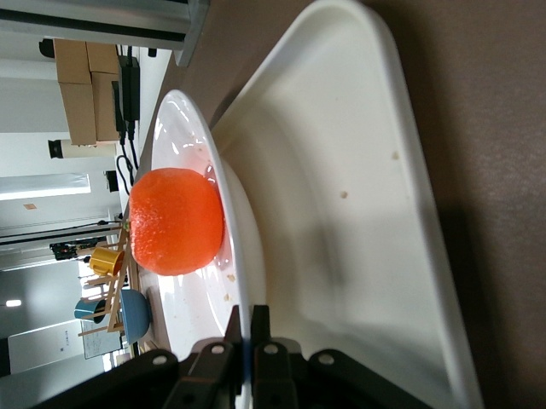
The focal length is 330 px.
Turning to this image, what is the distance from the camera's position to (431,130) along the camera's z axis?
98 millimetres

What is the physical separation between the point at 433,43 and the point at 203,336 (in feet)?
0.77

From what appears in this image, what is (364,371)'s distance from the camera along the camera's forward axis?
10.3 cm

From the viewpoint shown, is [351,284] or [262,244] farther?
[262,244]

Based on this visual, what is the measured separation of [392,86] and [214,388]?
0.329ft

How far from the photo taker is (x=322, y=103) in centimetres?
13.6

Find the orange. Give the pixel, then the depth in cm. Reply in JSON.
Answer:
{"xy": [176, 221], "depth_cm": 18.5}

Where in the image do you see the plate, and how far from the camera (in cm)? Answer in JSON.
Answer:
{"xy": [183, 129], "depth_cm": 22.4}

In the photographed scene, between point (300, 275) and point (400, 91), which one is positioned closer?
point (400, 91)

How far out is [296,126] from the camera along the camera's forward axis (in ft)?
0.51

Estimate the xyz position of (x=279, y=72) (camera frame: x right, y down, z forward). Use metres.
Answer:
(0.002, -0.063, 0.155)

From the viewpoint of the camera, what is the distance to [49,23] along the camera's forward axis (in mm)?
230

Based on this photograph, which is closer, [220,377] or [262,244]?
[220,377]

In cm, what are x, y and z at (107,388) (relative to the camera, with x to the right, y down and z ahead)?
(-4.9, 5.3, 9.6)

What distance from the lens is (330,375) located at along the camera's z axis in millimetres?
102

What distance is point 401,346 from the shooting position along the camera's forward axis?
0.11m

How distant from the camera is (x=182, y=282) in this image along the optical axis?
0.28 meters

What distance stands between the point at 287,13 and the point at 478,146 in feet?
0.38

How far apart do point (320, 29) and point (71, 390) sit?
5.81 inches
